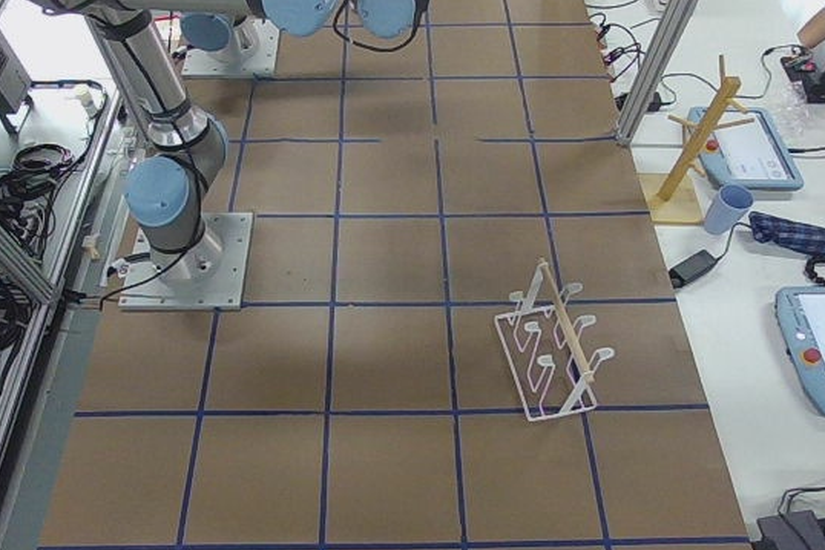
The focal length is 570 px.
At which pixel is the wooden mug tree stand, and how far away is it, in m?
(680, 196), 1.402 m
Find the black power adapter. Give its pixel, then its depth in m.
(681, 273), 1.280 m
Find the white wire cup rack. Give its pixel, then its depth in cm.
(552, 377), 108.7 cm
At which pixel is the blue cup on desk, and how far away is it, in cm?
(732, 202), 130.5 cm
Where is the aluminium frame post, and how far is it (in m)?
(646, 88), 1.268 m
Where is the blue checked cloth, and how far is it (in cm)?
(811, 239), 131.0 cm
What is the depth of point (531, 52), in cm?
159.0
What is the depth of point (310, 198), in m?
1.333
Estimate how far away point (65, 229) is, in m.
2.126
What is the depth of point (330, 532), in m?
0.957
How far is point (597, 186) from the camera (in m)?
1.343
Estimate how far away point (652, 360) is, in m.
1.111
